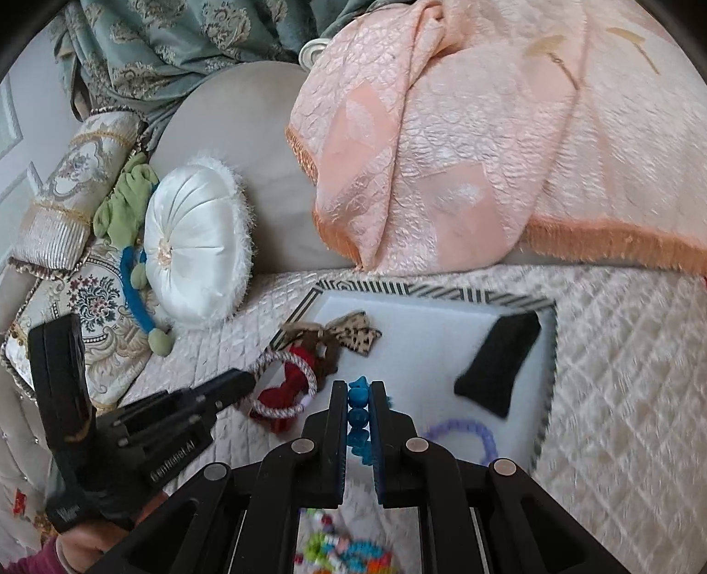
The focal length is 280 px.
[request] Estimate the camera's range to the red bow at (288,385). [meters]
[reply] 0.298 m
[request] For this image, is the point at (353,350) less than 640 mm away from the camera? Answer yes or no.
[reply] yes
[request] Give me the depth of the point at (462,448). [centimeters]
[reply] 20.1 cm
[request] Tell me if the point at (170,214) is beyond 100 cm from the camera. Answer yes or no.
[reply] no
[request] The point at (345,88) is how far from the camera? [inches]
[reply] 12.8 in
